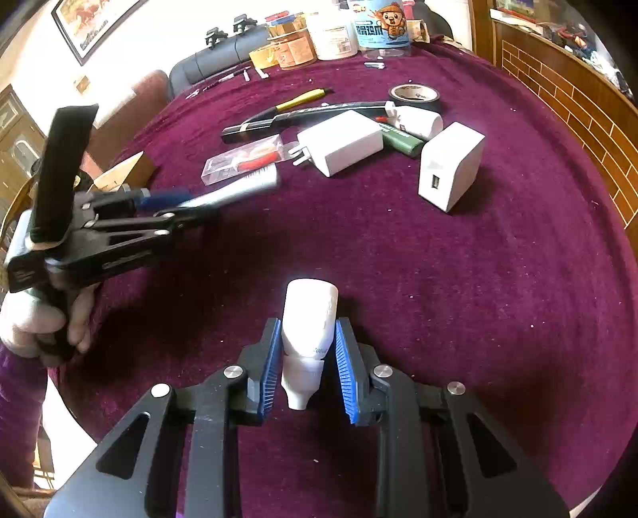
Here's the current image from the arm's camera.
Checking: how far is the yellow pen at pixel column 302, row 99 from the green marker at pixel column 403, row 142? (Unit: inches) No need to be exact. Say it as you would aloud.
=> Seven inches
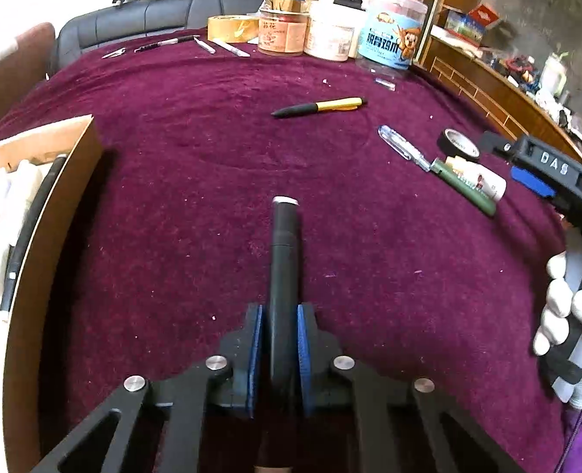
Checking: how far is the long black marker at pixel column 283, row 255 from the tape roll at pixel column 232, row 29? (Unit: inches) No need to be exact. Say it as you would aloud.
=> Nineteen inches
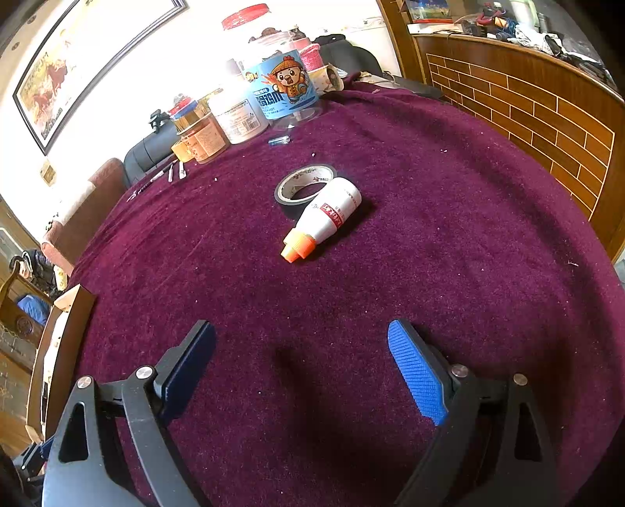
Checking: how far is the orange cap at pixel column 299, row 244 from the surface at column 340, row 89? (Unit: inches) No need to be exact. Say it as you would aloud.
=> Fifteen inches
